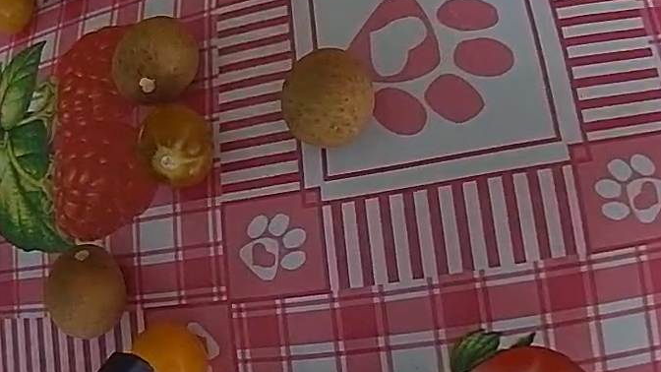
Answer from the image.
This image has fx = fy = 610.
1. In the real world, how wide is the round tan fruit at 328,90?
Around 0.9 inches, I'd say.
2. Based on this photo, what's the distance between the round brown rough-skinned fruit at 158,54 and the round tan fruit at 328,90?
My estimate is 2.1 inches.
